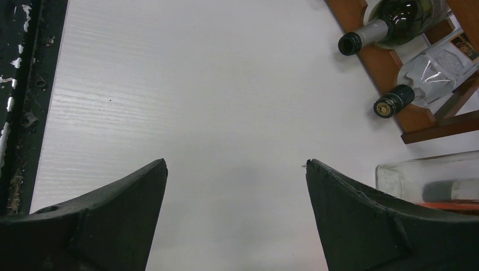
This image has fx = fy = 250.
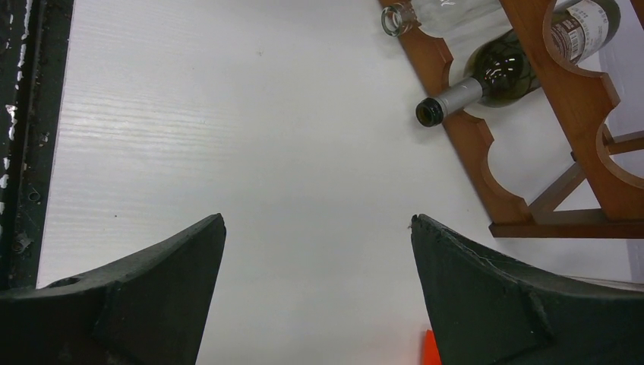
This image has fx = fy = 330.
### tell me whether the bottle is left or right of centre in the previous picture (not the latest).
Right.

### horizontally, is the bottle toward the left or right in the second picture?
Right.

